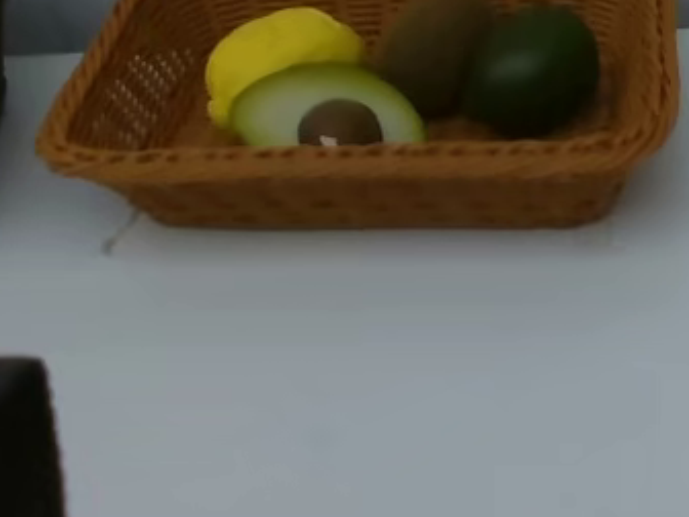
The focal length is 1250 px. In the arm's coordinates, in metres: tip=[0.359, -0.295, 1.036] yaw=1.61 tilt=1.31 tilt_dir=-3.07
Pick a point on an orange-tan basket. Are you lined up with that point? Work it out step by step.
Orange-tan basket: at (370, 175)
Where the gripper would land if lowered vertically: below the picture
Offset right in the picture ~ -0.072 m
Offset up in the picture ~ 0.318 m
Picture right, in the arm's axes = (cos(yaw), sin(yaw)) = (cos(1.61), sin(1.61)) = (-0.039, 0.999)
Picture up, in the arm's axes = (-sin(yaw), cos(yaw)) = (-0.999, -0.039)
Move = offset right * picture right + offset up * picture up = -0.072 * (-0.039, 0.999) + 0.318 * (-0.999, -0.039) = (-0.315, -0.084) m
Target = tip + move = (0.359, -0.295) + (-0.315, -0.084) = (0.044, -0.379) m
Distance to move = sqrt((-0.315)**2 + (-0.084)**2) = 0.326 m
Lined up (within 0.02 m)? 0.326 >= 0.02, so no
